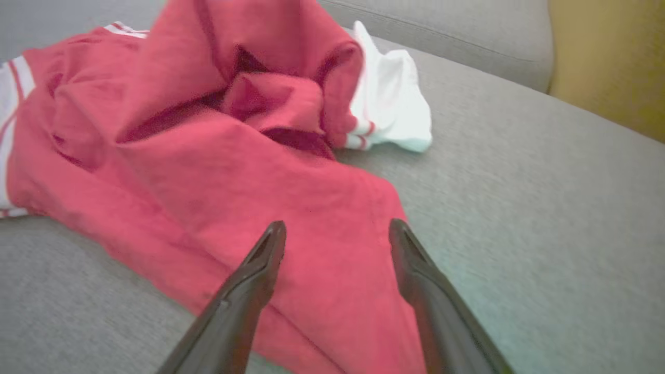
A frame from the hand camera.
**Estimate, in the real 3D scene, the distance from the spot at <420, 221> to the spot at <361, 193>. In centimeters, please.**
Estimated: 4.6 cm.

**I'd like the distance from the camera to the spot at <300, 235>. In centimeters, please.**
Looks like 11.4 cm.

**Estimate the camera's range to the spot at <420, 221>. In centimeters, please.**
Roughly 14.6 cm.

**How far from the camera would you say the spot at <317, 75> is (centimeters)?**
12.5 cm or so.

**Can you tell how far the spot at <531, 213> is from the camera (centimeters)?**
It's about 15.7 cm away.

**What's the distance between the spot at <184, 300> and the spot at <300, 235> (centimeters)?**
Somewhere around 6.1 cm.

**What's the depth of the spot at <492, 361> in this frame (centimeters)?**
Depth: 5.6 cm.

